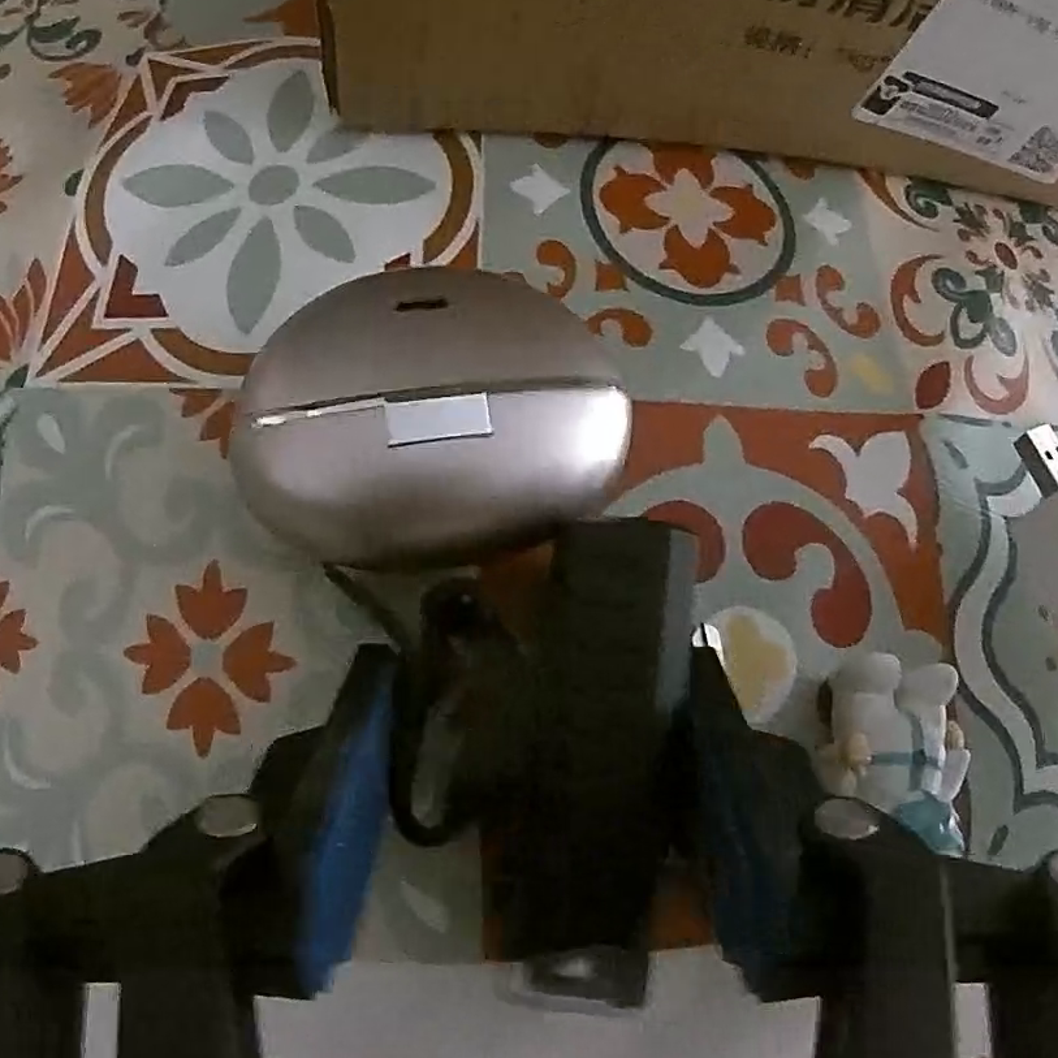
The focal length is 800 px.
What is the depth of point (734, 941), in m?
0.074
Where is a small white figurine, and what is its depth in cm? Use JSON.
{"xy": [895, 742], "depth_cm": 11.7}
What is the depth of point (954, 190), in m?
0.191
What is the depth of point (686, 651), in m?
0.109
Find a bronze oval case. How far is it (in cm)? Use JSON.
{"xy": [431, 418], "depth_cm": 11.4}
